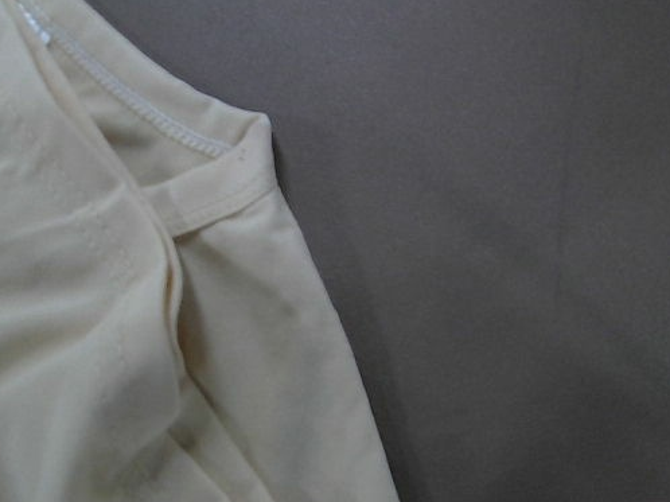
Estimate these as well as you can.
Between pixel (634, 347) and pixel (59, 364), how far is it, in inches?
6.0 inches

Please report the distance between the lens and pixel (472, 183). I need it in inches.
6.7 inches

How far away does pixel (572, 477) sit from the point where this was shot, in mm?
156 millimetres

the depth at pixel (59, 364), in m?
0.170 metres

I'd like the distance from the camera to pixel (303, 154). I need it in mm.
177 millimetres

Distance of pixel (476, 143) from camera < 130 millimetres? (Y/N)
N

